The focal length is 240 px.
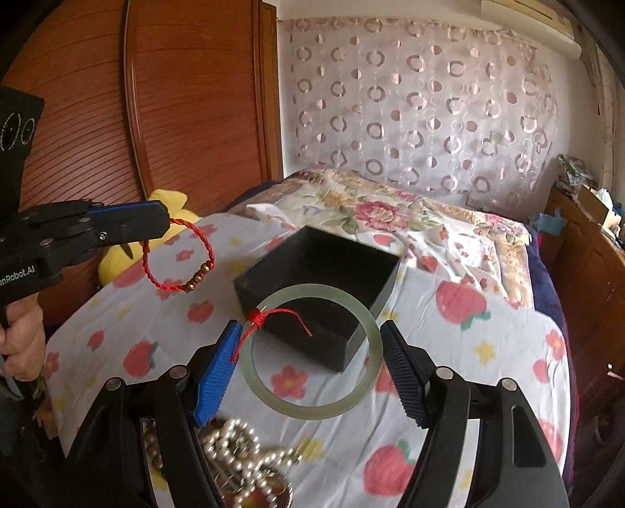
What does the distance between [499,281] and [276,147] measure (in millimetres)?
2092

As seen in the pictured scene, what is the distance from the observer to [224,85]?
81.5 cm

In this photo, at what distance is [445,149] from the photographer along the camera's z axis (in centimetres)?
149.8

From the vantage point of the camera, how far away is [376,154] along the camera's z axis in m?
1.81

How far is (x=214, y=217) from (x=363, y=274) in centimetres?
33.9

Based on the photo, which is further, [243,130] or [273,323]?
[243,130]

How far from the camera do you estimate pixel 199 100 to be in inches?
29.36

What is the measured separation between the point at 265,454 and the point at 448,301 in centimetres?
26.2

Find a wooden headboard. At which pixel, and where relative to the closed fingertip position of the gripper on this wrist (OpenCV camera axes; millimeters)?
[188,98], offset (-491, -692, 564)

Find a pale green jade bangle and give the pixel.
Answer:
(313, 408)

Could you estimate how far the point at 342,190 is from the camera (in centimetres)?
118.4

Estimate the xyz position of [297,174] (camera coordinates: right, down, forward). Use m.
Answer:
(-0.082, -0.516, 1.336)

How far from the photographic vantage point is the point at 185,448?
42 millimetres

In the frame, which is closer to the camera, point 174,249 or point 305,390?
point 305,390

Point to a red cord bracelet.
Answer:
[178,256]

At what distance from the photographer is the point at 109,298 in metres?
0.28

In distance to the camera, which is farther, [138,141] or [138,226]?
[138,141]

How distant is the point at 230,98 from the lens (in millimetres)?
878

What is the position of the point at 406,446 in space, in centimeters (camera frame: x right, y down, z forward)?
(7.7, 14.8, 14.2)

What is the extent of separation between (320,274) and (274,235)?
128mm

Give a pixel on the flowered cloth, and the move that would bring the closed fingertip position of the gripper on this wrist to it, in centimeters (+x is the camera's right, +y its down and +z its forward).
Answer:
[449,352], offset (14.3, 5.6, 8.1)

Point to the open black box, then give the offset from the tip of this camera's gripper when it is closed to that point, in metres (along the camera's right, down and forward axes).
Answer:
(316, 270), offset (0.006, -0.028, 0.181)
